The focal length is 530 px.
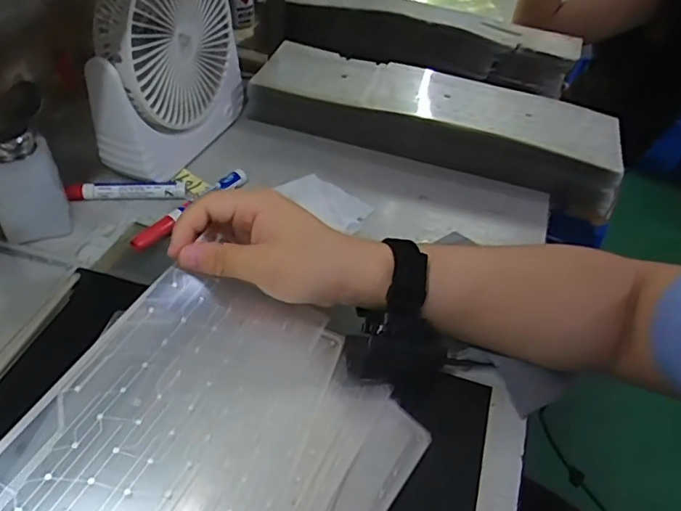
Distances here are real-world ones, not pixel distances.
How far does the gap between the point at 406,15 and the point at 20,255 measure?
0.574m

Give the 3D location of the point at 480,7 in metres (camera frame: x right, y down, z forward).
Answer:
(0.331, -0.587, 1.257)

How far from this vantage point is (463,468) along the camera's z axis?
1.165 ft

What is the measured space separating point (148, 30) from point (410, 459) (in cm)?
42.3

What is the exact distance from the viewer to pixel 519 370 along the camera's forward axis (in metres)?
0.415

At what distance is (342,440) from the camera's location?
1.103ft

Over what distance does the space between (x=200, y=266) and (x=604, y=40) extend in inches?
33.66

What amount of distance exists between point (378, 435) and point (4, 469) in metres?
0.213

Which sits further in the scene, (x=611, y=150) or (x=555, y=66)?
(x=555, y=66)

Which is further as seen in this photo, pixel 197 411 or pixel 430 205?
pixel 430 205

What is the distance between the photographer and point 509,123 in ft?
1.961

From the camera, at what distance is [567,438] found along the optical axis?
70.8 centimetres

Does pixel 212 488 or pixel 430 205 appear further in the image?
pixel 430 205

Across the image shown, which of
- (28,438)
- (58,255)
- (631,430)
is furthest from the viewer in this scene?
(631,430)

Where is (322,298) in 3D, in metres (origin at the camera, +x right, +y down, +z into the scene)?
(-0.012, 0.030, 0.368)

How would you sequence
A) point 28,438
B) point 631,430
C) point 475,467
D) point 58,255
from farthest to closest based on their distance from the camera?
point 631,430 → point 58,255 → point 475,467 → point 28,438

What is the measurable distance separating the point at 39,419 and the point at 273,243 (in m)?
0.167

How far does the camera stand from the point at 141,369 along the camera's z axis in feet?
1.038

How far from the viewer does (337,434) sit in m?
0.338

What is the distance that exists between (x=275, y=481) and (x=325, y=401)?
63 millimetres

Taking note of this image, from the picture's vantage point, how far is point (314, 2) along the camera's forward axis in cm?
79.5

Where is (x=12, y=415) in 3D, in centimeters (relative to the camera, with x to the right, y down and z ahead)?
(-22.2, 10.8, 35.9)

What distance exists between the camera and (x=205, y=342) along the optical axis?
1.129ft
